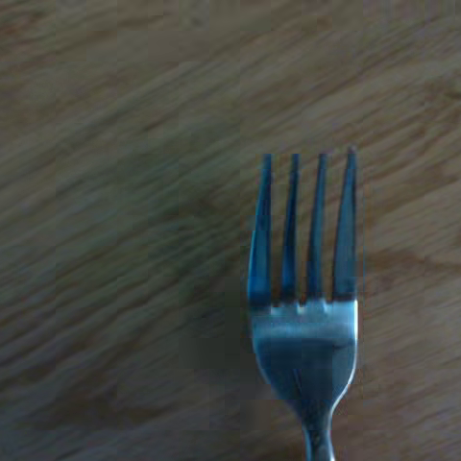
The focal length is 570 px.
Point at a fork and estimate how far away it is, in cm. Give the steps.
Position in the image: (303, 336)
Opposite edges: (250, 305), (356, 304)
Size in the image = sqrt((356 - 250)**2 + (305 - 304)**2) = 106 px
True size ~ 2.7 cm
Distance from the camera = focal length * true size / size in the image = 570 * 2.7 / 106 = 14.5 cm
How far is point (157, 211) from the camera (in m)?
0.161
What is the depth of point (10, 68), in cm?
16.9
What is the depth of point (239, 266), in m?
0.157
